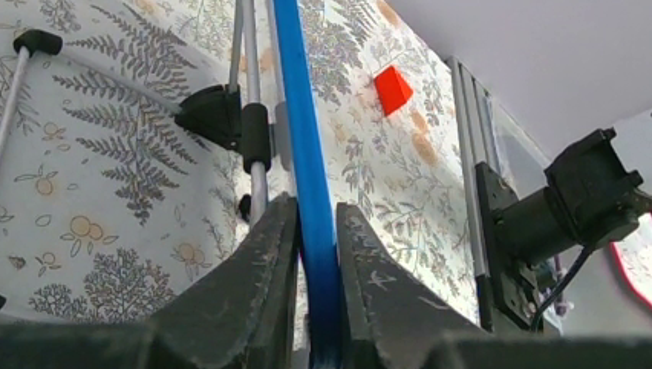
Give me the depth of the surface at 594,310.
77.5cm
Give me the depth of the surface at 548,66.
88.8cm
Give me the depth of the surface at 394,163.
58.3cm
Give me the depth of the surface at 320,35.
60.6cm
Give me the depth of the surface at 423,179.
60.9cm
